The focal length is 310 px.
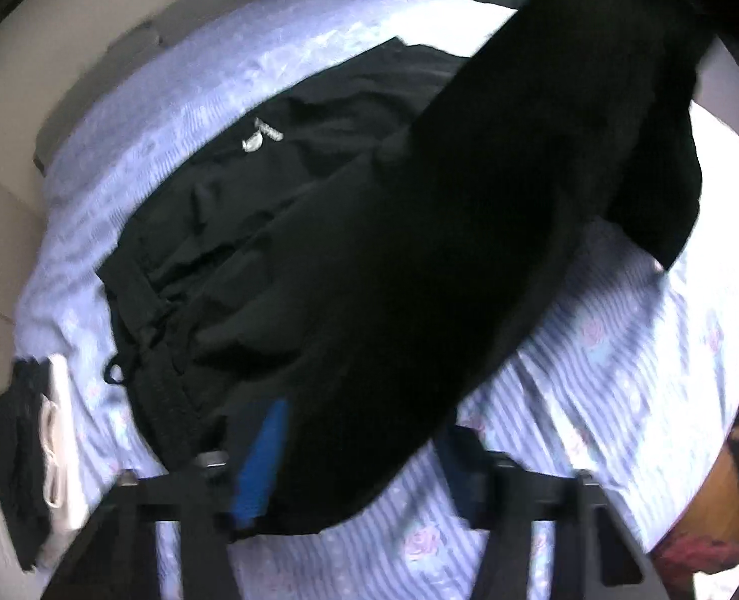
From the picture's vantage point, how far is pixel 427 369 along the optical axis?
0.16 meters

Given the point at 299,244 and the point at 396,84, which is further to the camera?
the point at 396,84

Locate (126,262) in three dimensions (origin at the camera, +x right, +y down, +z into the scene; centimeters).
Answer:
(-26.2, -4.6, 25.7)

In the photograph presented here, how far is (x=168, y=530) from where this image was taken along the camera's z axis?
15.4 cm

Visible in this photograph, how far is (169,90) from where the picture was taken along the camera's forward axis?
651mm

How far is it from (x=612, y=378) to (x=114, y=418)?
0.40 m

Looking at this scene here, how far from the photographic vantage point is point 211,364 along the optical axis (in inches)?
7.55

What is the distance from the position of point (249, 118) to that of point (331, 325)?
0.30 metres

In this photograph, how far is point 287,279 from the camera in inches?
7.77

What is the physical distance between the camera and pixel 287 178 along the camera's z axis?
243 mm

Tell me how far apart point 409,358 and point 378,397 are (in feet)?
0.09

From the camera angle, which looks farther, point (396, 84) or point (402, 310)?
point (396, 84)

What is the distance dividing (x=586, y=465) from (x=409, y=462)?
10.9 cm

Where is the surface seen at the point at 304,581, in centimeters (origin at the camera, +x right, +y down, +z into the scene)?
(-3.9, 17.7, 13.1)

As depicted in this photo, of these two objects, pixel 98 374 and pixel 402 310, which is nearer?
pixel 402 310

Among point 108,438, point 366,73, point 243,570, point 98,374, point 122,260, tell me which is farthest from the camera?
point 366,73

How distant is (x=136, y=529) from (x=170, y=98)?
950 millimetres

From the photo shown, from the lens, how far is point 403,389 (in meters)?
0.16

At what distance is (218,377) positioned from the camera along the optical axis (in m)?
0.19

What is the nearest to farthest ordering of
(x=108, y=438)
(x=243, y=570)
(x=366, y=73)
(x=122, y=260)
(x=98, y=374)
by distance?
(x=243, y=570)
(x=108, y=438)
(x=98, y=374)
(x=122, y=260)
(x=366, y=73)

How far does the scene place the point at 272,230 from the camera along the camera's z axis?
0.697 feet

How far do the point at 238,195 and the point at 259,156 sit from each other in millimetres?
60

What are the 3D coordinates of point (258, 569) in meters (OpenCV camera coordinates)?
(-0.074, 0.182, 0.139)
